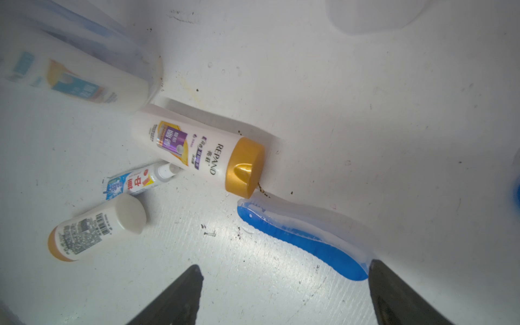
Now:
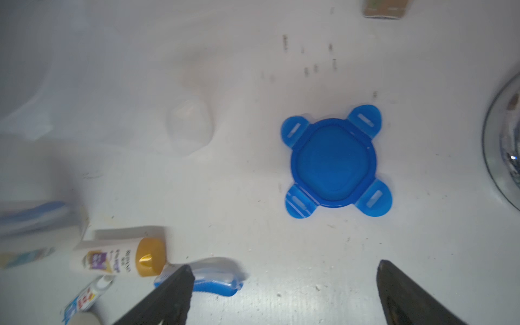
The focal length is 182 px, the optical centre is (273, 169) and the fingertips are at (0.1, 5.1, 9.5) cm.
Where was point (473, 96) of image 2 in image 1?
out of view
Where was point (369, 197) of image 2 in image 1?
out of view
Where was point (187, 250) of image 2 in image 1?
[295, 183]
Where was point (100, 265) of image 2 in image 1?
[174, 146]
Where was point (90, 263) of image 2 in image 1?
[161, 138]
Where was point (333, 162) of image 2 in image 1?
out of view
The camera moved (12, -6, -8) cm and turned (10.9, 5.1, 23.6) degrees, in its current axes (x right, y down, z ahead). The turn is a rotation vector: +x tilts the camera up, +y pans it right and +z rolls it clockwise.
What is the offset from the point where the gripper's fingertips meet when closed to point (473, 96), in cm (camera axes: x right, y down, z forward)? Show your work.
In image 1: out of view, so can't triangulate
Estimated depth: about 17.3 cm
Right of the camera: about 18.9 cm
Down from the camera: about -6.7 cm
From the fingertips = (right, down, depth) - fingertips = (18.9, -6.7, 17.3) - (0.1, 5.1, 9.5) = (18.8, -11.8, 7.8) cm
Between the fingers? no
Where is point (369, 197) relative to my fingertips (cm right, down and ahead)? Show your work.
In image 1: out of view, so can't triangulate
Estimated depth: about 17.9 cm
Right of the camera: about 9.3 cm
Down from the camera: about 2.5 cm
From the fingertips = (right, down, depth) - fingertips = (9.3, 2.5, 17.9) - (0.1, 5.1, 9.5) = (9.2, -2.6, 8.4) cm
Between the fingers? no
